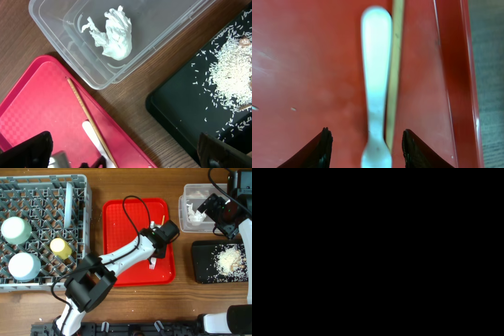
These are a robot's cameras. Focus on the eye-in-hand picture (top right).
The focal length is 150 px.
jaw tip to the thin wooden stick located at <394, 80> distance	5 cm
the white plastic fork located at <375, 93> target offset from the fingertips	Right 1 cm, up 1 cm and forward 3 cm
